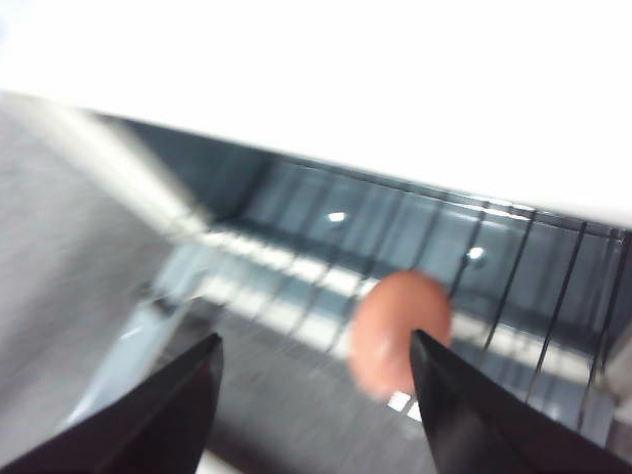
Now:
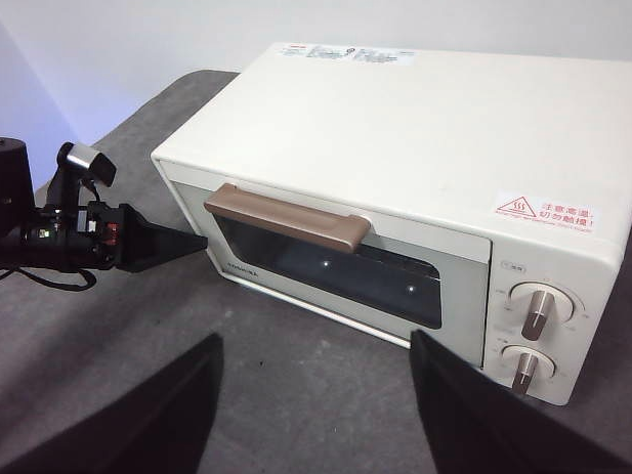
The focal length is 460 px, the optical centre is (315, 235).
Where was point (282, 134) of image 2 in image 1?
[215, 9]
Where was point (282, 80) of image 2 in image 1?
out of view
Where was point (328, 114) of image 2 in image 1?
out of view
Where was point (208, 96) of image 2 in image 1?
out of view
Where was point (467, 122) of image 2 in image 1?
out of view
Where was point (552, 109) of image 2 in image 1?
out of view
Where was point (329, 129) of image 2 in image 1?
out of view
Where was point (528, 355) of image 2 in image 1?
out of view
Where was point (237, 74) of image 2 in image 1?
out of view
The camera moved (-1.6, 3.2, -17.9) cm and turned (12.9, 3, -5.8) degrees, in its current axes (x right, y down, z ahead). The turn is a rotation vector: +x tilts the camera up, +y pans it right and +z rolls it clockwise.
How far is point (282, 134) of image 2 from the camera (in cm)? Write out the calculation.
In image 1: (215, 9)
Lens distortion: small
Corrected for the turn = (215, 9) rotated by (-12.9, -3, 5.8) degrees = (215, 116)
Disparity in x = 215 - 282 = -67 px
Pixels from centre = 215 - 315 = -100 px
Depth = (focal length · move right - pixels from centre · move ahead) / disparity = (460 · (-1.6) - (-100) · (-17.9)) / (-67) = (-736 - 1790) / (-67) = -2526 / (-67) = 37.7 cm
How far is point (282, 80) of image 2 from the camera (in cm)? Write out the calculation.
In image 1: out of view, so can't triangulate
Depth by eye ≈ 45.2 cm
